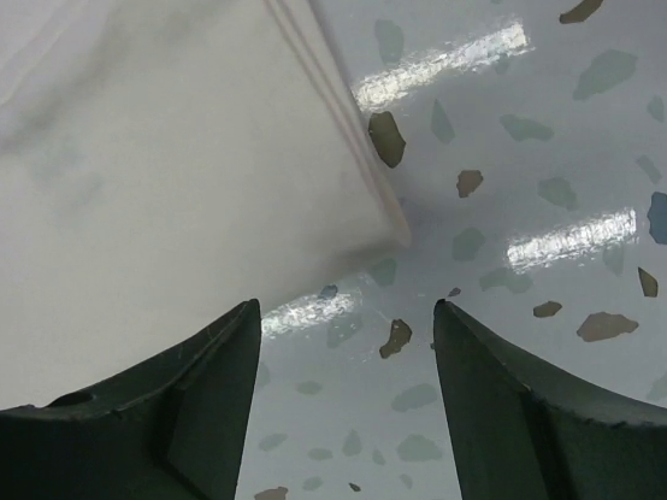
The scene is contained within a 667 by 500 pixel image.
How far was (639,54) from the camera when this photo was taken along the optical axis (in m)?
0.15

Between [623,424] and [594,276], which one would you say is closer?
[623,424]

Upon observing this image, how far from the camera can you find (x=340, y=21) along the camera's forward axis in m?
0.17

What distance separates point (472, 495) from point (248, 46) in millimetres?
162

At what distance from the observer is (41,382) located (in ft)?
0.82

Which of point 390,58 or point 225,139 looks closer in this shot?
point 390,58

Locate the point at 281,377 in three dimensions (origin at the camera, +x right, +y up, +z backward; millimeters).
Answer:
(-24, -58, -215)

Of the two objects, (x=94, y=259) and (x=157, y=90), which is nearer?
(x=157, y=90)

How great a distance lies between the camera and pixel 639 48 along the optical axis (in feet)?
0.49

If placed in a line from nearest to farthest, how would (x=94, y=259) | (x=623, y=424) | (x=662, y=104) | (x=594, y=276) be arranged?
1. (x=623, y=424)
2. (x=662, y=104)
3. (x=594, y=276)
4. (x=94, y=259)

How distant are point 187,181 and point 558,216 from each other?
146 mm

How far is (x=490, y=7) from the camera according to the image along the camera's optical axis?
0.509 ft

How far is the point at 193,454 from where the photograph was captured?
8.7 centimetres

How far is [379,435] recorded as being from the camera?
8.35 inches

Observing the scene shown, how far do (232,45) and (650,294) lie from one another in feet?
0.59

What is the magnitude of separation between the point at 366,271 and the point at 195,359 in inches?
4.13

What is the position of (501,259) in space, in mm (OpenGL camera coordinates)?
(64, -4, -178)

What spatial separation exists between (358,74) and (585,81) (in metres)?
0.08

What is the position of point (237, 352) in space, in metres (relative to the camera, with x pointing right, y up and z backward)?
(-0.024, -0.026, -0.120)

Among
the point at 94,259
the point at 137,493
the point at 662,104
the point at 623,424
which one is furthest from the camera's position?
the point at 94,259

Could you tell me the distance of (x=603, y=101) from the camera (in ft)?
0.51

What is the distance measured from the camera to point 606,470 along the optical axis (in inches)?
2.01

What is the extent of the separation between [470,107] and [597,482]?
0.14 m
